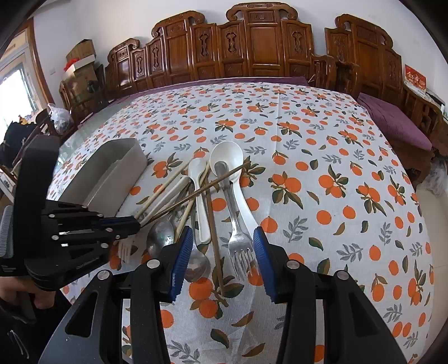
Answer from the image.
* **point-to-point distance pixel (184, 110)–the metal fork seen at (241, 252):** 43.7 cm
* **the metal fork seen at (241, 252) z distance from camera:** 17.9 cm
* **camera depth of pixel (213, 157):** 26.7 cm
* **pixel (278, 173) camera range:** 24.7 cm
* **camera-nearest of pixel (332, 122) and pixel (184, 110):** Pixel (332, 122)
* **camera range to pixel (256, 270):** 16.3 cm
